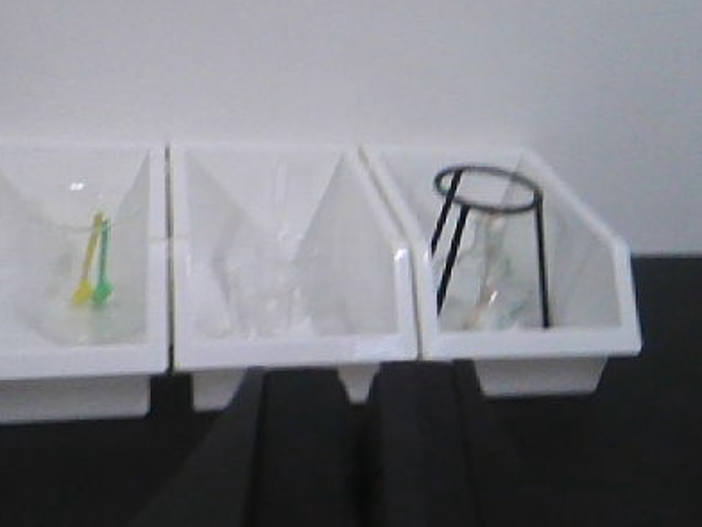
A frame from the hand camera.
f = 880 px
camera range to the spot at (20, 60) - 26.0 inches.
lens-to-spot at (495, 29) distance - 28.5 inches.
the spot at (622, 445) depth value - 24.3 inches.
